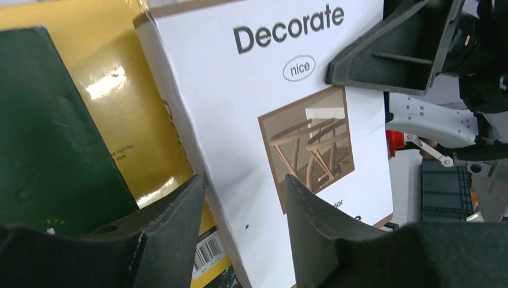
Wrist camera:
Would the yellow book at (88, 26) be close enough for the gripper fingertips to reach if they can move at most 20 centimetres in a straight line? Yes.
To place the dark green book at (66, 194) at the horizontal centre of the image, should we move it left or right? Right.
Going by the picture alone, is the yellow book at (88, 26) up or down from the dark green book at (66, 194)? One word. Up.
